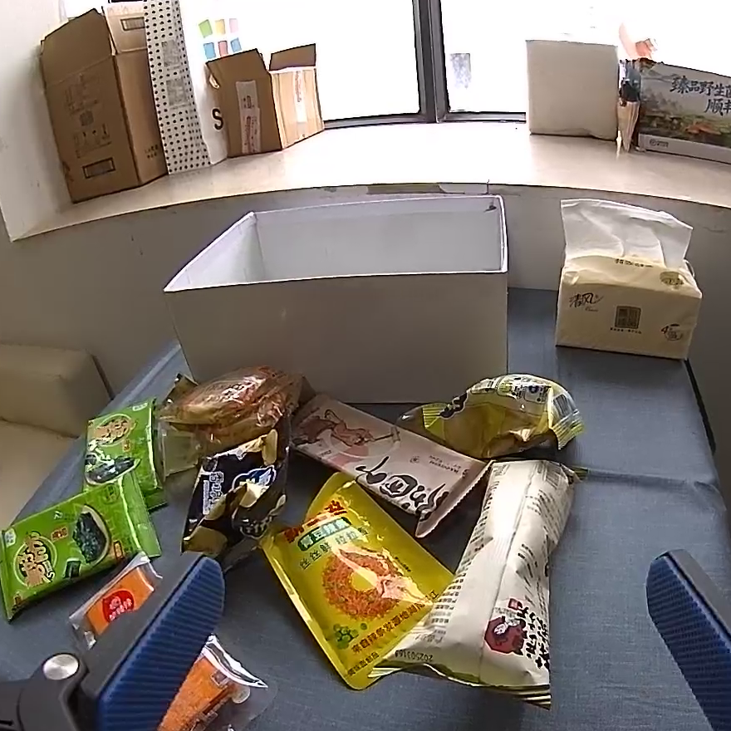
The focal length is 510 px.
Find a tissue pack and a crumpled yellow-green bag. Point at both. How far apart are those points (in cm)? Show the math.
Tissue pack: pixel (627, 301), depth ≈ 43.7 cm
Crumpled yellow-green bag: pixel (507, 409), depth ≈ 33.7 cm
Difference across the image ≈ 16.3 cm
Depth difference = 43.7 - 33.7 = 10.0 cm
Straight-line distance = √(difference across the image² + depth difference²) = √(16.3² + 10.0²) = 19.1 cm
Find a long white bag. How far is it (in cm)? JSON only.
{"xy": [515, 576], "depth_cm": 22.3}
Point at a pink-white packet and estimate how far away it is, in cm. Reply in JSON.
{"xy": [394, 463], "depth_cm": 34.4}
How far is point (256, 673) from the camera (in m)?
0.254
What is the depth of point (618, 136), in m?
0.699
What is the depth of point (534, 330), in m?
0.516
